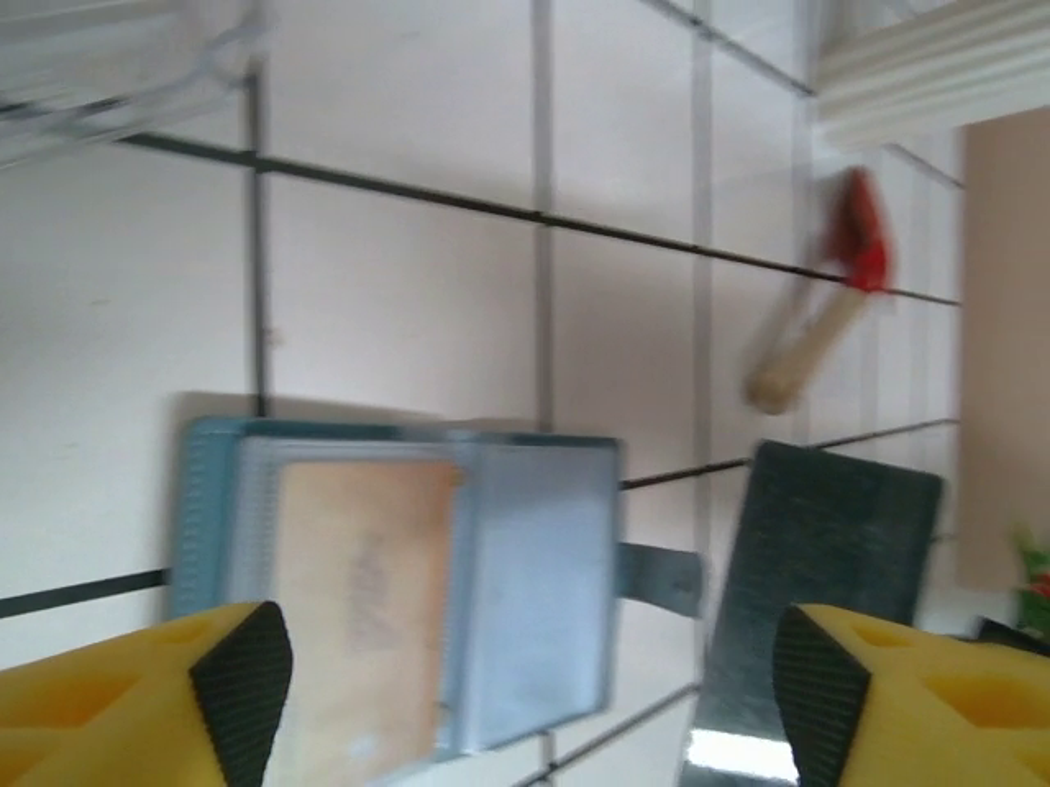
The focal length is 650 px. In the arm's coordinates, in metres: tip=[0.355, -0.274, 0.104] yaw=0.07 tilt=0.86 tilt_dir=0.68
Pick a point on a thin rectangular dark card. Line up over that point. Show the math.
Thin rectangular dark card: pixel (829, 566)
Spot straight below the gripper: (289, 537)
Error right in the image ≈ 0.087 m
Error up in the image ≈ -0.006 m
Image right, in the arm's axes = (cos(yaw), sin(yaw)) = (cos(0.07), sin(0.07)) = (0.998, 0.070)
Image up, in the arm's axes = (-sin(yaw), cos(yaw)) = (-0.070, 0.998)
Move = error right × image right + error up × image up = 0.087 × (0.998, 0.070) + (-0.006) × (-0.070, 0.998) = (0.087, 0.000) m
Goal = tip + move = (0.355, -0.274) + (0.087, 0.000) = (0.442, -0.274) m
Distance to move = √(0.087² + 0.000²) = 0.087 m
Lined up to begin with (within 0.02 m)? 0.087 ≥ 0.02, so no
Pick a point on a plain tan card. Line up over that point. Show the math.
Plain tan card: pixel (361, 599)
Spot straight below the gripper: (289, 537)
Error right in the image ≈ 0.020 m
Error up in the image ≈ -0.020 m
Image right, in the arm's axes = (cos(yaw), sin(yaw)) = (cos(0.07), sin(0.07)) = (0.998, 0.070)
Image up, in the arm's axes = (-sin(yaw), cos(yaw)) = (-0.070, 0.998)
Move = error right × image right + error up × image up = 0.020 × (0.998, 0.070) + (-0.020) × (-0.070, 0.998) = (0.021, -0.019) m
Goal = tip + move = (0.355, -0.274) + (0.021, -0.019) = (0.376, -0.293) m
Distance to move = √(0.021² + (-0.019)²) = 0.028 m
Lined up to begin with (within 0.02 m)? 0.028 ≥ 0.02, so no
